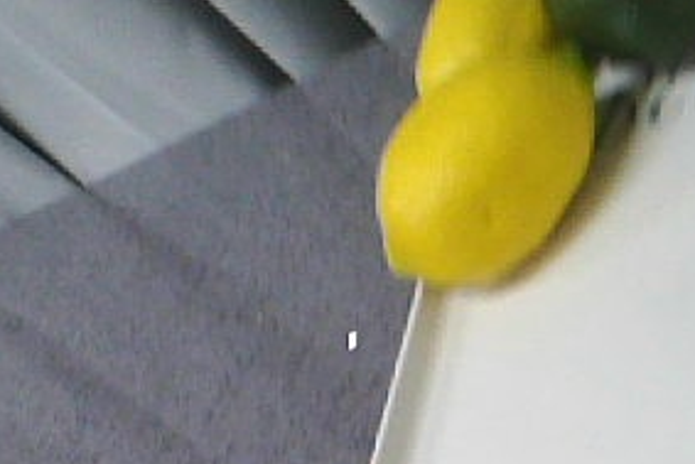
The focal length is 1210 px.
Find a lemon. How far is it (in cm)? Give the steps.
Position in the image: (489, 153)
Opposite edges: (486, 60), (486, 281)
Apparent span = 281 − 60 = 221 px
Real span ≈ 7.4 cm
Depth = focal length × real span ÷ apparent span = 1210 × 7.4 ÷ 221 = 40.5 cm
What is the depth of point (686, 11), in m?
0.403
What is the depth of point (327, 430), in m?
0.455
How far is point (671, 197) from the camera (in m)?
0.397
